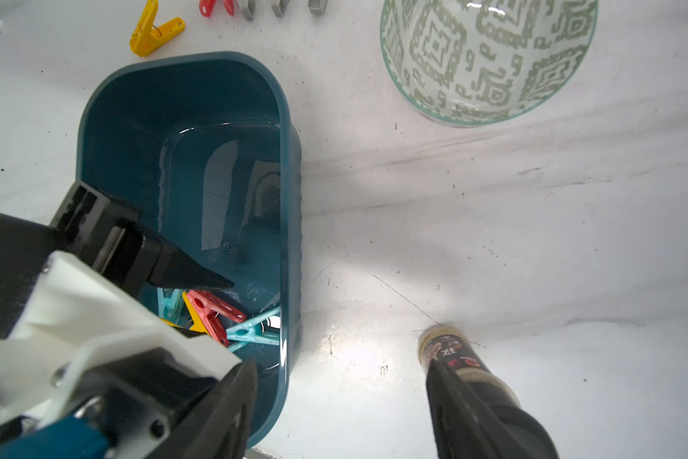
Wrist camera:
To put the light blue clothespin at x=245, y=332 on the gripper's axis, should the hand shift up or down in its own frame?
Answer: In the tool frame, the vertical direction toward the light blue clothespin at x=245, y=332 is down.
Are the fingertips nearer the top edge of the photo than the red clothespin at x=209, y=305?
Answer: No.
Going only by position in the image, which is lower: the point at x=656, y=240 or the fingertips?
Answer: The fingertips are lower in the image.
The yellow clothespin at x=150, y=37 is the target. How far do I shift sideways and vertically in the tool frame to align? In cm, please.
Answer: Aligning the claw with the yellow clothespin at x=150, y=37 in the end effector's frame takes 18.9 cm left and 13.2 cm up.
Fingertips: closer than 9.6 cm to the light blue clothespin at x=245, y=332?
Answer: no
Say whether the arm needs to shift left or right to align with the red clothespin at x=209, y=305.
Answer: With respect to the fingers, the red clothespin at x=209, y=305 is located on the left.
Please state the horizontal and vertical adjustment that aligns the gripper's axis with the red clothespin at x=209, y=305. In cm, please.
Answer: The alignment correction needed for the red clothespin at x=209, y=305 in gripper coordinates is 11.4 cm left and 6.3 cm down.
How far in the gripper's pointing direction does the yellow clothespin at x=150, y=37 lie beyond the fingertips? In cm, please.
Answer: The along-axis distance from the fingertips to the yellow clothespin at x=150, y=37 works out to 23.7 cm.
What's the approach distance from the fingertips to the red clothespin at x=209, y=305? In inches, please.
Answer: The forward offset of the red clothespin at x=209, y=305 from the gripper's fingertips along the approach axis is 4.1 in.
